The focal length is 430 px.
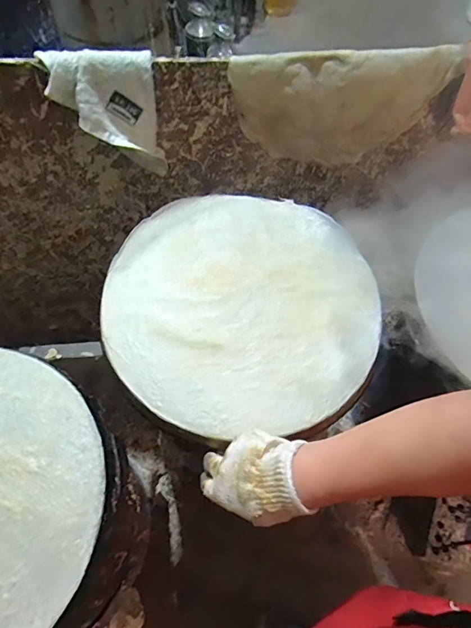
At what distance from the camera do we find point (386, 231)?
1071mm

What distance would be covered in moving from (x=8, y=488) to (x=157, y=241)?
0.370m

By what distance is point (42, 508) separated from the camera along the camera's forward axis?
48.3 cm

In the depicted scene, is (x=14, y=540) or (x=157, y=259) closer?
(x=14, y=540)

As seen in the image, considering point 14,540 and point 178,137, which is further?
point 178,137

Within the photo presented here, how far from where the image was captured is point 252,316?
59.3 centimetres

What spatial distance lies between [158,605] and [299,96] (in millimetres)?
1285

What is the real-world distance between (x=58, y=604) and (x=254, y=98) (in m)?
0.749

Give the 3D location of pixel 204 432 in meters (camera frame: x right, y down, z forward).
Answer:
(-0.037, 0.143, 0.523)

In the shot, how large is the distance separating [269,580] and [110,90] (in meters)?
1.248

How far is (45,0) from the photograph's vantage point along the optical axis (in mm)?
1518

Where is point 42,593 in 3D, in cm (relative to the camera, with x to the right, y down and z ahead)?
(-20.0, 29.0, 44.7)

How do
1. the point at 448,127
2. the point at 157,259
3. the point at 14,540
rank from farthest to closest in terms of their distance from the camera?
1. the point at 448,127
2. the point at 157,259
3. the point at 14,540

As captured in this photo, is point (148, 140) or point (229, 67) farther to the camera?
point (148, 140)

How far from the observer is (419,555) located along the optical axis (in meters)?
1.242

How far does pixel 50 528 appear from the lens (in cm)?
47.3

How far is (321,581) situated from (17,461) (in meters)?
0.995

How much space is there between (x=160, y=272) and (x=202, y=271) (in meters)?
0.061

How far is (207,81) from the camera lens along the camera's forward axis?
701 millimetres

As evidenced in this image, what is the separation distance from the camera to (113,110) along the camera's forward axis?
2.312 ft

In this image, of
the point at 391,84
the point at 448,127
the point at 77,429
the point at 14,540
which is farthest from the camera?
the point at 448,127

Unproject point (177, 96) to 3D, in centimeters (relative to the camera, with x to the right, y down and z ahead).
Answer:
(-9.7, -36.2, 71.8)

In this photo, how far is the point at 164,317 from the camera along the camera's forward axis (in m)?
0.593
